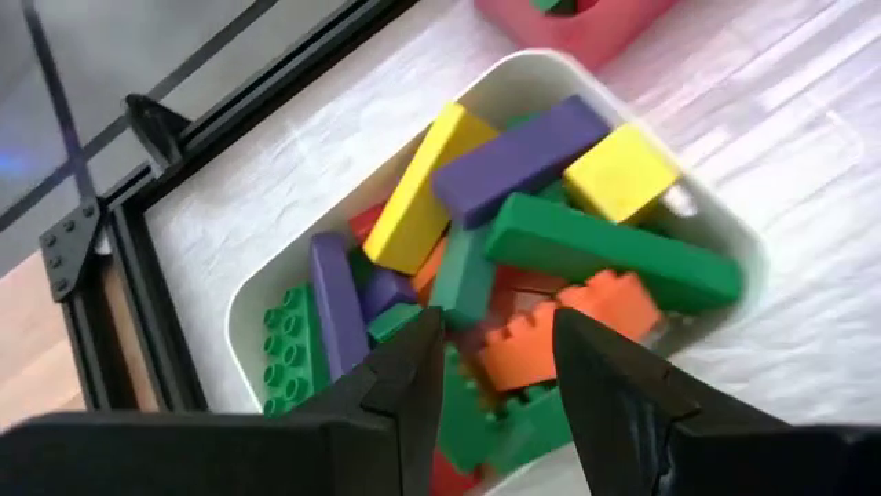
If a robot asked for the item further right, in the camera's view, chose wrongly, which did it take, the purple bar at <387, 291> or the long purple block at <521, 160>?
The purple bar
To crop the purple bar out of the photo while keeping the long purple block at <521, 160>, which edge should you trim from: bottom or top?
Bottom
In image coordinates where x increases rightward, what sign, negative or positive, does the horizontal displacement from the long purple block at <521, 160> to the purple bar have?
Negative
